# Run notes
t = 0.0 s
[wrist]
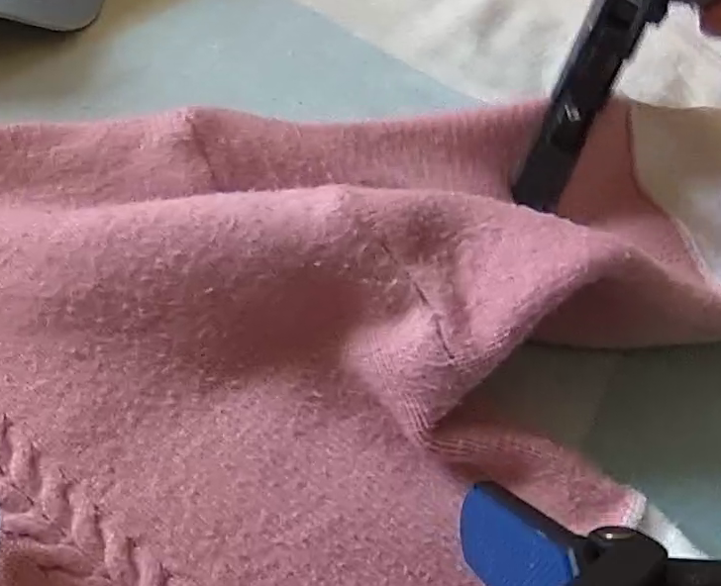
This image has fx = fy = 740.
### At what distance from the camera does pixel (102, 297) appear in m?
approximately 0.184 m

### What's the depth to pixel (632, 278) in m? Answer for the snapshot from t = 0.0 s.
approximately 0.205 m

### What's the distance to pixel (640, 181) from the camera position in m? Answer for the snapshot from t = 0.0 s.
approximately 0.305 m

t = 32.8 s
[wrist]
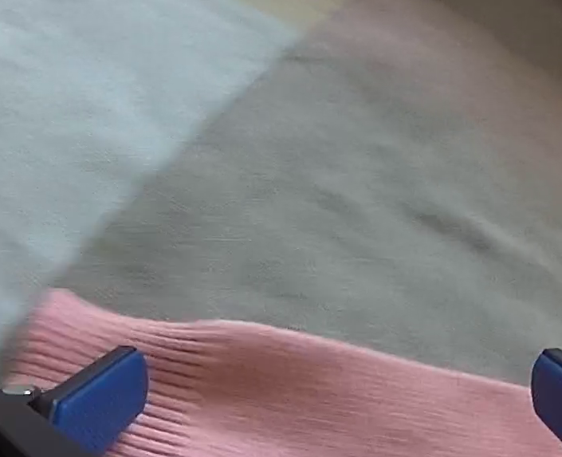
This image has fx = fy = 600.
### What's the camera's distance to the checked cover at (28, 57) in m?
approximately 0.222 m

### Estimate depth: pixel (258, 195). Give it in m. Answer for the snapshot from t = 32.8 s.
approximately 0.217 m

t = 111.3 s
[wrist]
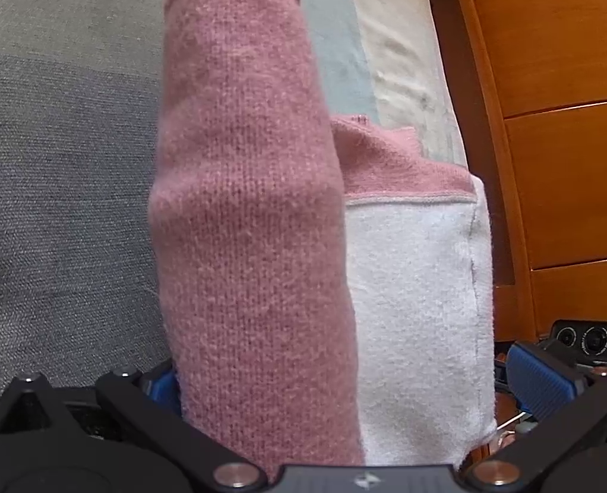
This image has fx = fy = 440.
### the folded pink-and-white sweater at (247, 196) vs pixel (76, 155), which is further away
pixel (76, 155)

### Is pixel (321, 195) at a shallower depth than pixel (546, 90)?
yes

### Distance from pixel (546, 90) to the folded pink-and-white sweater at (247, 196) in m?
approximately 0.681 m

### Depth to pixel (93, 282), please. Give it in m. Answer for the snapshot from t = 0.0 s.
approximately 0.185 m

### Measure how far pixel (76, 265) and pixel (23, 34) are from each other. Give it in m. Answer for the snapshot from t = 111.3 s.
approximately 0.093 m

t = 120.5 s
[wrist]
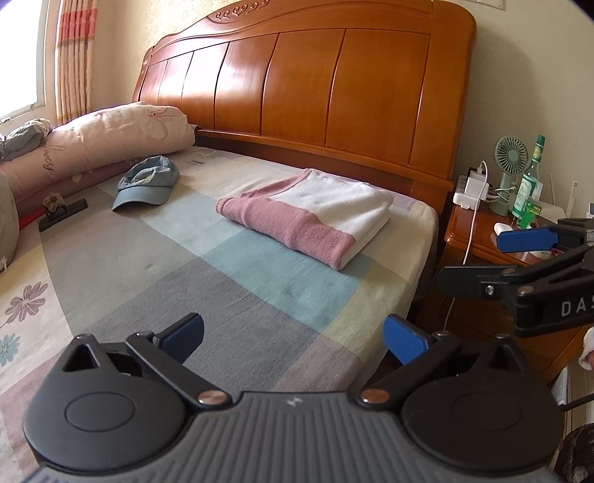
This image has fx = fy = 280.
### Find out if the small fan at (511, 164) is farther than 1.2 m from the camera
no

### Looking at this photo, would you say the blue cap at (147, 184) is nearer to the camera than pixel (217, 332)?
no

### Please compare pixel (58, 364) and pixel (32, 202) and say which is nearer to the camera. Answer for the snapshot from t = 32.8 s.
pixel (58, 364)

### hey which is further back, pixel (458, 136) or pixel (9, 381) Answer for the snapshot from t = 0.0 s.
pixel (458, 136)

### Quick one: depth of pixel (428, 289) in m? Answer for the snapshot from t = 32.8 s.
approximately 0.215 m

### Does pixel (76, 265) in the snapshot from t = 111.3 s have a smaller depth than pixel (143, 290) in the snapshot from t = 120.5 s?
yes

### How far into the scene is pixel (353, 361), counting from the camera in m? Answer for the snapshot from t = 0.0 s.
approximately 0.194 m

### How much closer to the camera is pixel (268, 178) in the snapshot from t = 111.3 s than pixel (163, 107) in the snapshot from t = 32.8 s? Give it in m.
0.128 m

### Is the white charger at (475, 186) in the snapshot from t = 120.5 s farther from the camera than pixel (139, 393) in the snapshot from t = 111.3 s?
yes

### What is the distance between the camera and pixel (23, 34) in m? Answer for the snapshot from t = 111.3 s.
approximately 0.133 m

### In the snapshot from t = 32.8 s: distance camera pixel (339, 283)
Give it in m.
approximately 0.205 m

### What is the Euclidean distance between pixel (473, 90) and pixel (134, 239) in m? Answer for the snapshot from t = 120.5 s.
approximately 0.916 m

